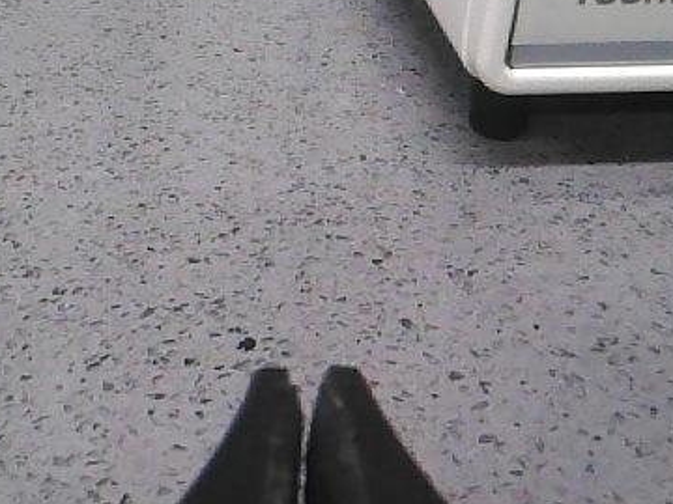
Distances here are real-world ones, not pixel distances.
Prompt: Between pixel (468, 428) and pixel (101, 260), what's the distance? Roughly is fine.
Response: Around 10 cm, point to point.

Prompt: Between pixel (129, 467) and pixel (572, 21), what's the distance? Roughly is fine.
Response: Around 15 cm, point to point.

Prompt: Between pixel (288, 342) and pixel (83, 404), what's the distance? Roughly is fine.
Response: Around 5 cm, point to point.

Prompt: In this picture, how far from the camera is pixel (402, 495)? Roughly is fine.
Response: Approximately 8 cm.

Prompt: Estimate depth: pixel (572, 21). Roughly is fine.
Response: 24 cm, roughly.

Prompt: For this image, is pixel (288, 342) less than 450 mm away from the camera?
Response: yep

